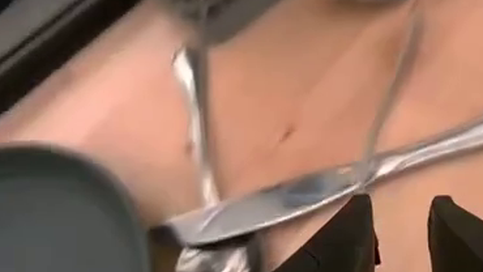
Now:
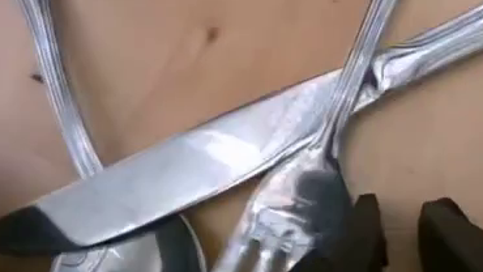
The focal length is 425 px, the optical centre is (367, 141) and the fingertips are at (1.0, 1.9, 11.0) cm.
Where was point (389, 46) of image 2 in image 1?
[383, 153]
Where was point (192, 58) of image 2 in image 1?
[274, 144]
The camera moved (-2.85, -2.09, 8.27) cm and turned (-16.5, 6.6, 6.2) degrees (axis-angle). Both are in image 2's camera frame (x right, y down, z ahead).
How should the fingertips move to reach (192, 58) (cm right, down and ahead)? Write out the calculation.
Same point in image 1: (274, 144)
Lens distortion: too large to triangulate
Depth by eye: about 12.1 cm
Right of the camera = (x - centre x) * depth / focal length = (192 - 367) * 12.1 / 425 = -5.0 cm
Down from the camera = (y - centre y) * depth / focal length = (58 - 141) * 12.1 / 425 = -2.4 cm
From the fingertips = (right, down, depth) - fingertips = (-5.0, -2.4, 12.1) - (1.0, 1.9, 11.0) = (-6.0, -4.3, 1.1) cm
Would closing now pinch that exact spot? no
